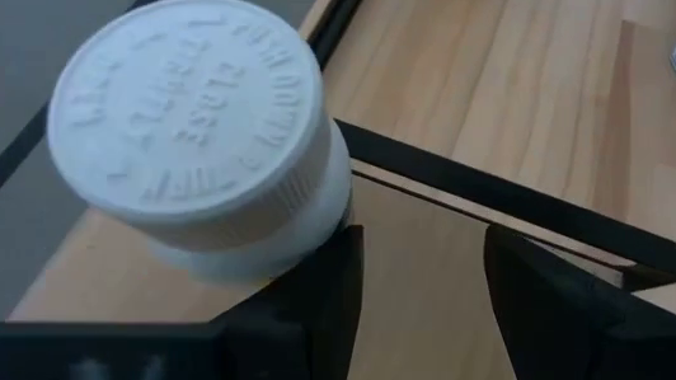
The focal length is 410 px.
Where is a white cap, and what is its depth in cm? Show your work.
Position in the image: (189, 126)
Edges: (75, 53), (319, 180)
Span in the image = √((319 - 75)² + (180 - 53)²) = 275 px
Actual span ≈ 4.6 cm
Depth = focal length × actual span / span in the image = 410 × 4.6 / 275 = 6.9 cm
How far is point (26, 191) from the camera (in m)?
1.162
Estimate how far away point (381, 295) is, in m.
0.144
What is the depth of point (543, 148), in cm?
34.5
